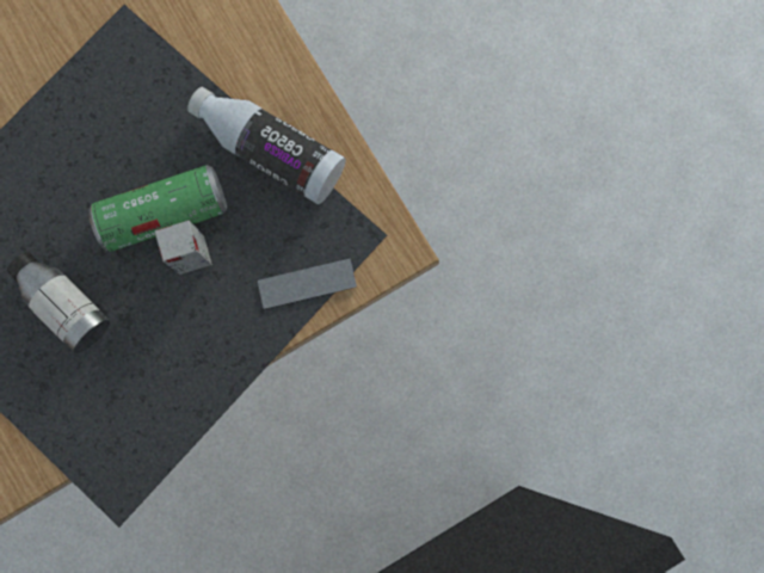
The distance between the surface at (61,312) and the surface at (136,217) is 121 mm.
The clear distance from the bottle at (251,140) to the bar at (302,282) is 63 mm.
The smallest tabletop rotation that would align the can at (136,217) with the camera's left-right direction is 19°.
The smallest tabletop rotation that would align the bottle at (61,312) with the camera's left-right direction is 44°.
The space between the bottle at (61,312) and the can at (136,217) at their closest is 48 mm.
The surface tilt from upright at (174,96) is 90°.
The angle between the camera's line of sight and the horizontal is 81°.
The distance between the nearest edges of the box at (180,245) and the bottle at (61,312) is 85 mm.
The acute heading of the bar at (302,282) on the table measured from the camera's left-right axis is 13°.
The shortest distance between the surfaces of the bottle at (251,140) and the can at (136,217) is 26 mm.
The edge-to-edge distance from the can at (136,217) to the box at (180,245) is 9 mm.
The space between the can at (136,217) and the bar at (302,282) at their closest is 79 mm.
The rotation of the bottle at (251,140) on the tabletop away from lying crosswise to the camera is 32°.
